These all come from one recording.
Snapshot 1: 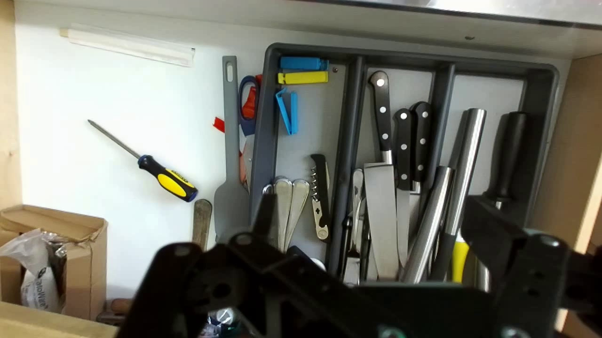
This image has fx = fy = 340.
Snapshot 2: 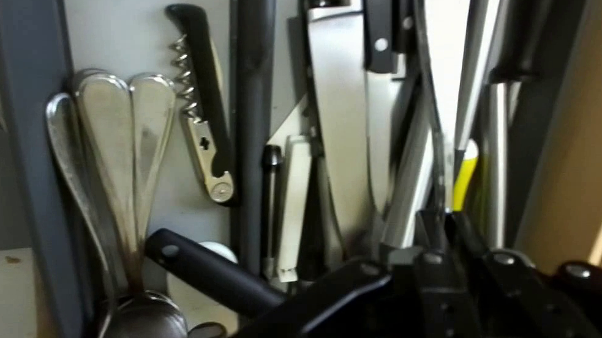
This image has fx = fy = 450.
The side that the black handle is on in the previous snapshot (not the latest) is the right.
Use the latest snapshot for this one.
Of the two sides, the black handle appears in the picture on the left.
